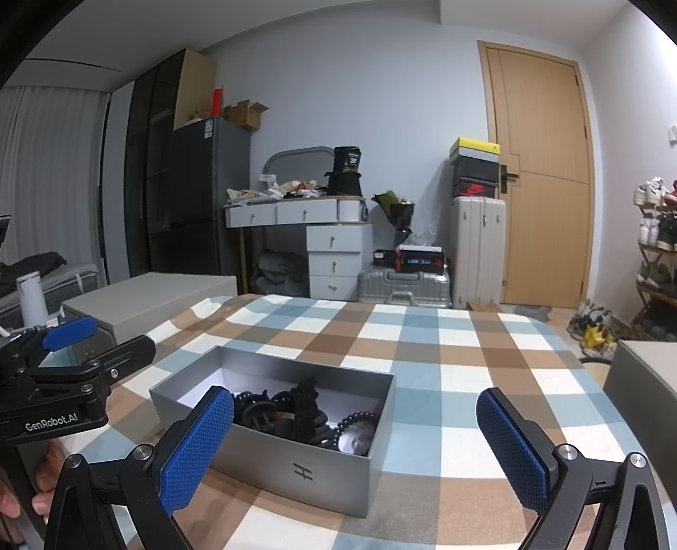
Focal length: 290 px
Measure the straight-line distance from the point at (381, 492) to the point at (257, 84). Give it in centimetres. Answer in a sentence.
The straight-line distance between the point at (381, 492) and the point at (257, 84) is 280.6 centimetres.
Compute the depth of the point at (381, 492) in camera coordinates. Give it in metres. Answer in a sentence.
The camera is separated from the point at (381, 492) by 0.164 metres.
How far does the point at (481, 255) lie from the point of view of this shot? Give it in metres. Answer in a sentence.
The z-distance from the camera to the point at (481, 255) is 1.462 metres.
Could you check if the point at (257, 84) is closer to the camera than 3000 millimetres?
Yep
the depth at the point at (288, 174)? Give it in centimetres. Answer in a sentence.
The estimated depth of the point at (288, 174) from the camera is 213.6 centimetres.
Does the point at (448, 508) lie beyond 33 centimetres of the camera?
Nope
